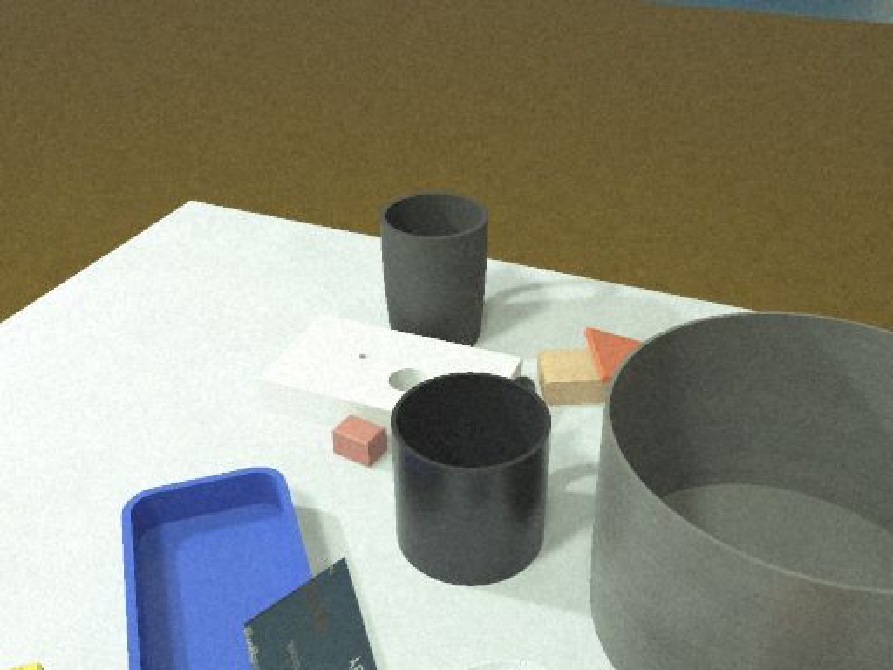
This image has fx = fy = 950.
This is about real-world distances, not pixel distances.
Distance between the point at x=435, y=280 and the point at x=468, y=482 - 9.0 in
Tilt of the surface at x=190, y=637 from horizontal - 0°
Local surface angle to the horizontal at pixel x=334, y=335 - 0°
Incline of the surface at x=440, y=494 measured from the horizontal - 90°
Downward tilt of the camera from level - 33°
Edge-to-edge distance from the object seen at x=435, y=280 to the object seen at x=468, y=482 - 4.9 in
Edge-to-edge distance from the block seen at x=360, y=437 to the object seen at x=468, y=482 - 1.6 in
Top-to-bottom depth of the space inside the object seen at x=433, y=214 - 3.9 in
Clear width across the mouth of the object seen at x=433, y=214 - 2.9 in
